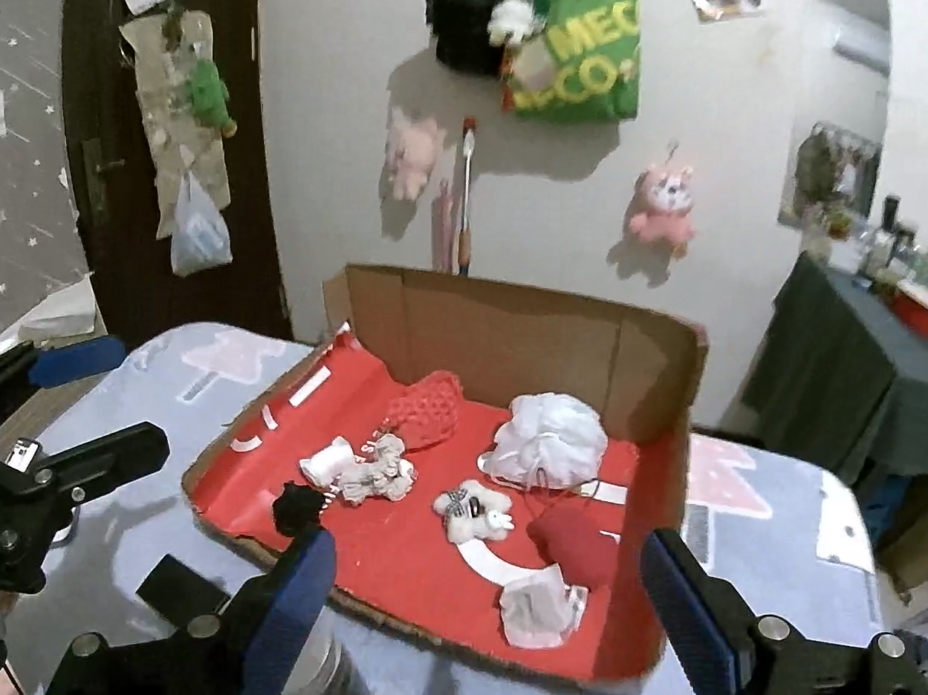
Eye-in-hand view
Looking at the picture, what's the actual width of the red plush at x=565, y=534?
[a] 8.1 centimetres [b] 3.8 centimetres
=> b
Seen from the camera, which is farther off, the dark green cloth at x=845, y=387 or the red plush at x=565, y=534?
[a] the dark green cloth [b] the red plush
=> a
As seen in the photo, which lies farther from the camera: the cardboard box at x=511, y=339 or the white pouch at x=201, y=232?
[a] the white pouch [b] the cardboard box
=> a
